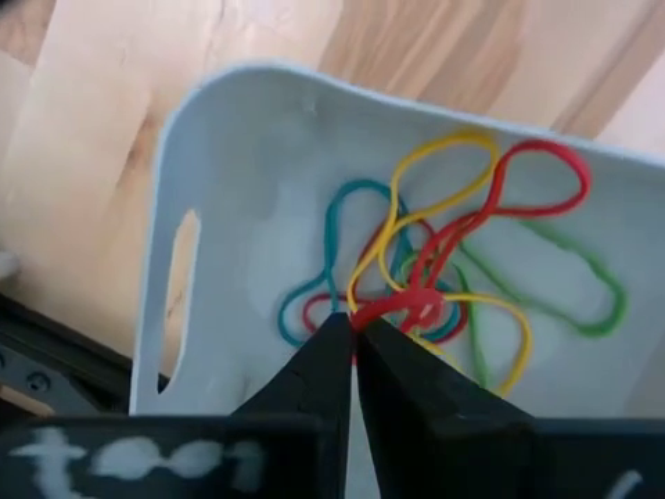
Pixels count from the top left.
What's the range from the camera to point x=97, y=255? (Unit: cm)
Answer:
18.6
Need depth of point x=661, y=157 from the camera. (Unit: cm)
Answer:
17.0
10 cm — is point x=261, y=344 closer than that to the camera? (Y/N)
Answer:
N
Find the distance between point x=284, y=361 and the camera. (Unit: cm)
Answer:
19.6
Point x=121, y=128 — depth? (Unit: cm)
Answer:
16.9
